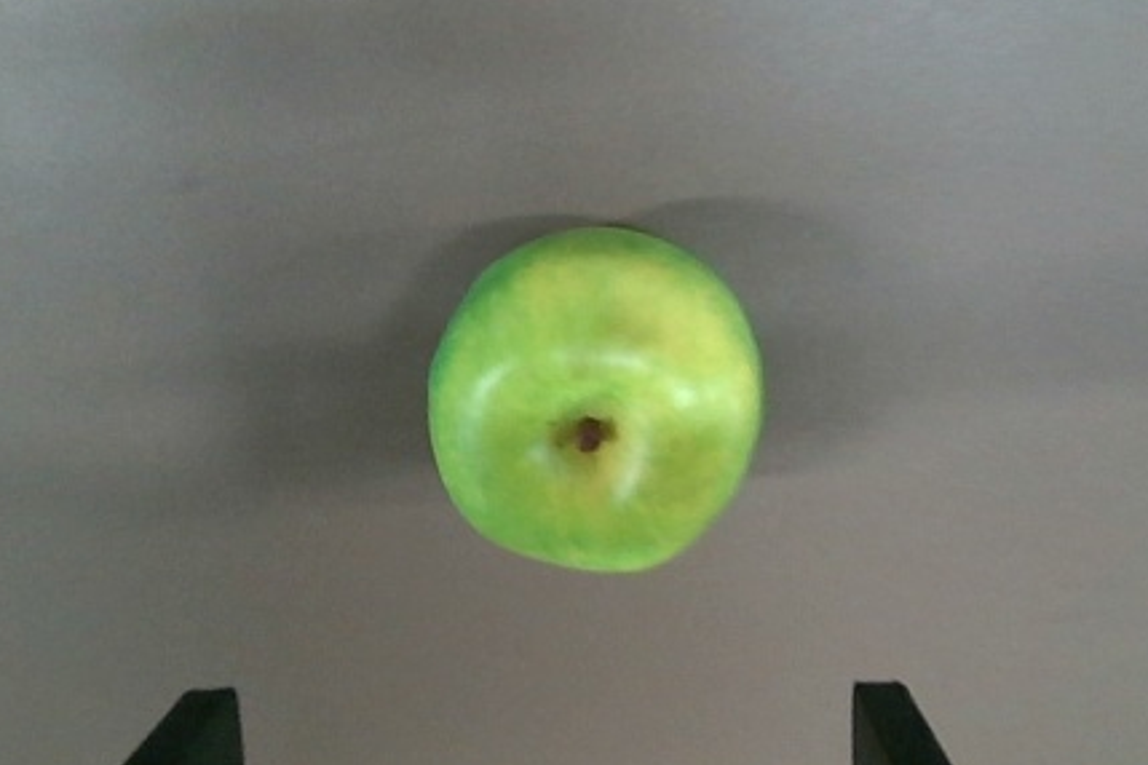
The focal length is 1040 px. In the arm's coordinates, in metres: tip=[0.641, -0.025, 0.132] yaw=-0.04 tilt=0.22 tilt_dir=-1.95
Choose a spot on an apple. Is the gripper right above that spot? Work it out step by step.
Apple: at (595, 397)
Going straight down, the gripper lands at: (586, 499)
Gap right in the picture ≈ 0.002 m
Gap up in the picture ≈ 0.024 m
Picture right, in the arm's axes = (cos(yaw), sin(yaw)) = (cos(-0.04), sin(-0.04)) = (0.999, -0.040)
Picture up, in the arm's axes = (-sin(yaw), cos(yaw)) = (0.040, 0.999)
Move = gap right × picture right + gap up × picture up = 0.002 × (0.999, -0.040) + 0.024 × (0.040, 0.999) = (0.003, 0.024) m
Goal = tip + move = (0.641, -0.025) + (0.003, 0.024) = (0.644, -0.001) m
Length of the move = √(0.003² + 0.024²) = 0.024 m
Lined up (within 0.02 m)? 0.024 ≥ 0.02, so no
